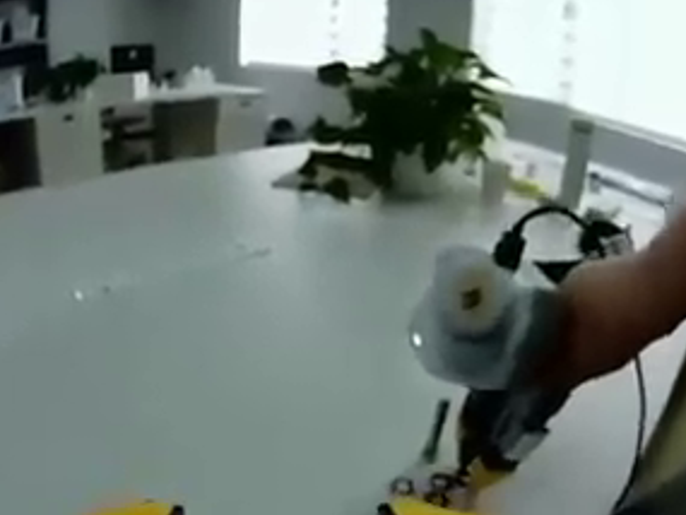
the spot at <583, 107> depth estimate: 2369mm
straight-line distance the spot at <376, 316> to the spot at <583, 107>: 2309mm
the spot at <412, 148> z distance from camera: 981mm
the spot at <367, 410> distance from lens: 444mm
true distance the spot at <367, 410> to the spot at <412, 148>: 651mm
